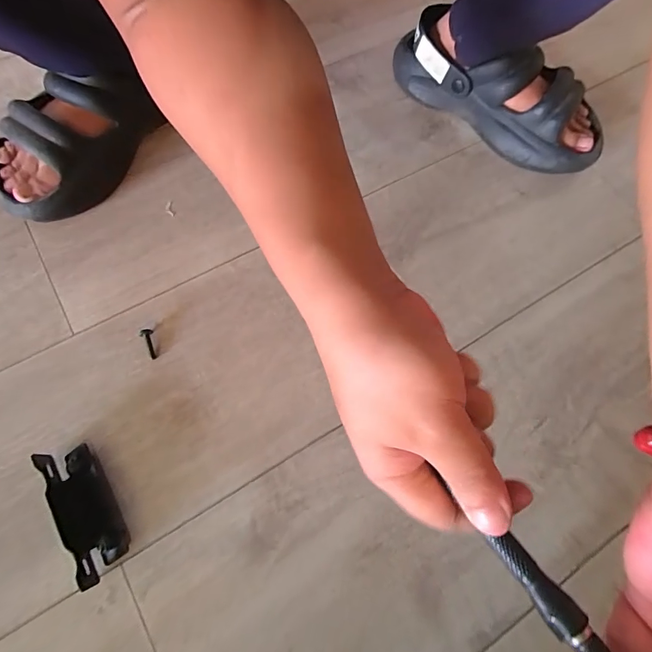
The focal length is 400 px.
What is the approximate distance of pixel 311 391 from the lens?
1.218 feet

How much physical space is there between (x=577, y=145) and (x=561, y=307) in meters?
0.187

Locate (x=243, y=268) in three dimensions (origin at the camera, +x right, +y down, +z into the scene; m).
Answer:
(-0.085, -0.060, 0.410)

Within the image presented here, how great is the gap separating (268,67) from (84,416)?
1.035 ft

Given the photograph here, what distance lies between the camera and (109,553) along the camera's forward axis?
30.2 cm

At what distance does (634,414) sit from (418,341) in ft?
1.138

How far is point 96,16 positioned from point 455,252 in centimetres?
37.0

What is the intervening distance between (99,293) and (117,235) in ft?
0.213

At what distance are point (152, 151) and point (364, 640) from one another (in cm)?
51.5

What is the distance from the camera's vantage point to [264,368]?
376 millimetres

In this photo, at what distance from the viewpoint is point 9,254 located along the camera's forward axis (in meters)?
0.397

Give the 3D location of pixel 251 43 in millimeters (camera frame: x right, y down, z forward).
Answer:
(-40, -152, 215)

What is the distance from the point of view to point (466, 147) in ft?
1.607

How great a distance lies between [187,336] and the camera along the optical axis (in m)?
0.381

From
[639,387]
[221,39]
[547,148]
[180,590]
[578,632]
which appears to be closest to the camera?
[578,632]

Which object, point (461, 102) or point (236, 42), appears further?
point (461, 102)

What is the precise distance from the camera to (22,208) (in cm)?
38.6

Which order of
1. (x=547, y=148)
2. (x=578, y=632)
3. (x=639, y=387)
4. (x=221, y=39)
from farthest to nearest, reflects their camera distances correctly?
(x=547, y=148)
(x=639, y=387)
(x=221, y=39)
(x=578, y=632)

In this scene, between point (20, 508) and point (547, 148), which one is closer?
point (20, 508)

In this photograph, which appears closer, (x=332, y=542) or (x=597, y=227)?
(x=332, y=542)

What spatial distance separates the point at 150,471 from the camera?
338 millimetres

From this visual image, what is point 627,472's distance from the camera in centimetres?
35.4

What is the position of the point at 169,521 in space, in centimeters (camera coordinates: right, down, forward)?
(-12.7, 15.8, 32.3)
